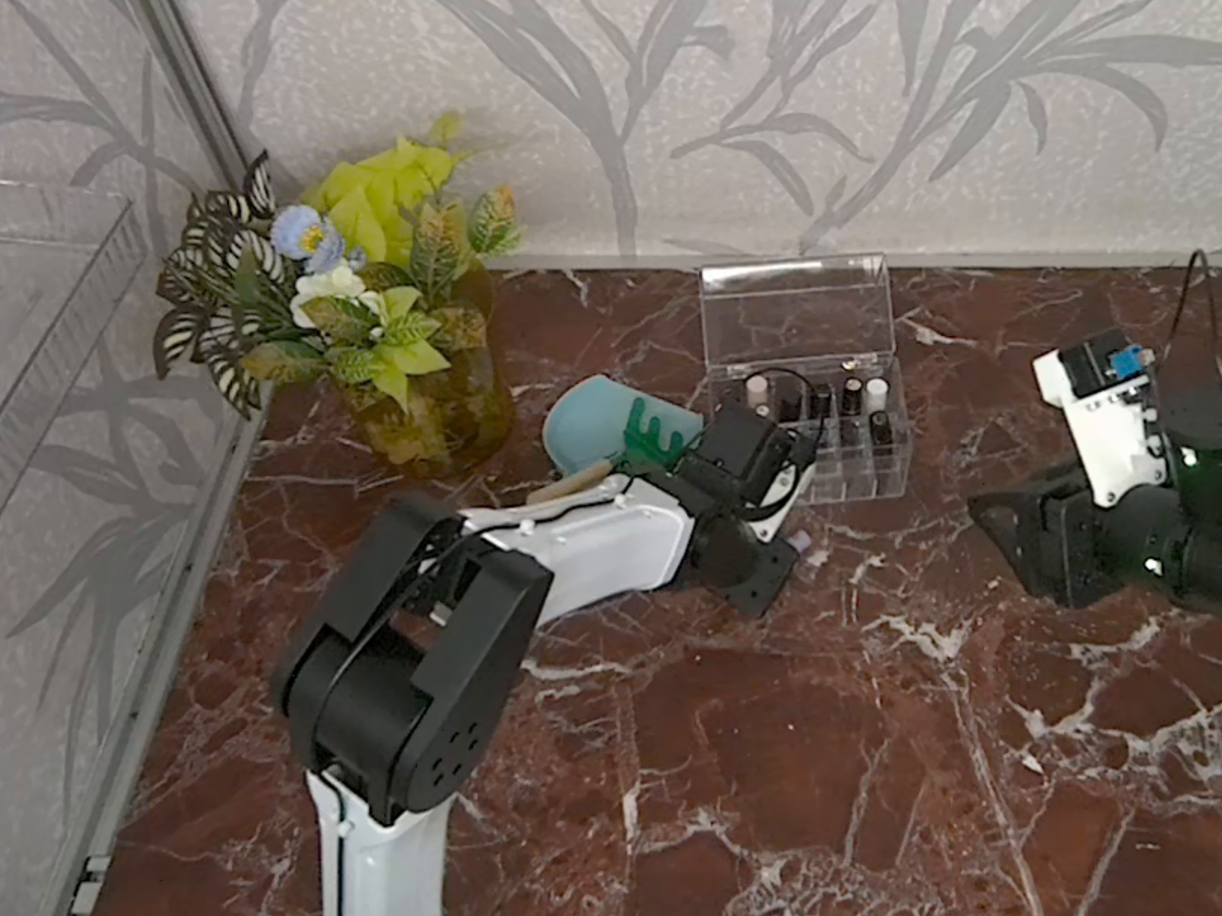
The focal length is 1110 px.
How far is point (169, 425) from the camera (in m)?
1.07
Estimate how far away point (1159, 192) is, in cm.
121.6
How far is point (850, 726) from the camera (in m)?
0.90
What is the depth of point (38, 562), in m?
0.88
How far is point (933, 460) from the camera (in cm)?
107.1
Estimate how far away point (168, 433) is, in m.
1.07
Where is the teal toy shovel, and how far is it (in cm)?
(589, 419), 109.0 cm
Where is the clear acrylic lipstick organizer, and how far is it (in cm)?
(824, 323), 118.3 cm
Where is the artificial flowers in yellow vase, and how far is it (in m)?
(369, 282), 0.898 m
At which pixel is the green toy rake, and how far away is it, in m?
(644, 440), 1.069 m
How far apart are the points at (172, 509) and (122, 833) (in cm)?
31.8
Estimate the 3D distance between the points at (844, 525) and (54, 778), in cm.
68.2
